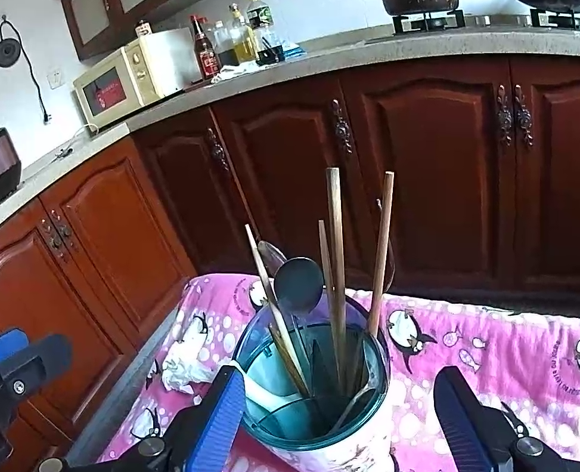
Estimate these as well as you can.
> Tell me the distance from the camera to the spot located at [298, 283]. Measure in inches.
10.8
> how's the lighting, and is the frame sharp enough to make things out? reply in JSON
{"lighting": "bright", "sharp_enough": true}
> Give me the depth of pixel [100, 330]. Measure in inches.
43.2
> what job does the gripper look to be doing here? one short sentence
It seems to be reaching for the utensils or their holder on the table.
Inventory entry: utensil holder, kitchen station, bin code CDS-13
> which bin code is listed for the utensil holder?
Bin code CDS-13
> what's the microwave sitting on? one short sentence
The microwave is on the kitchen counter.
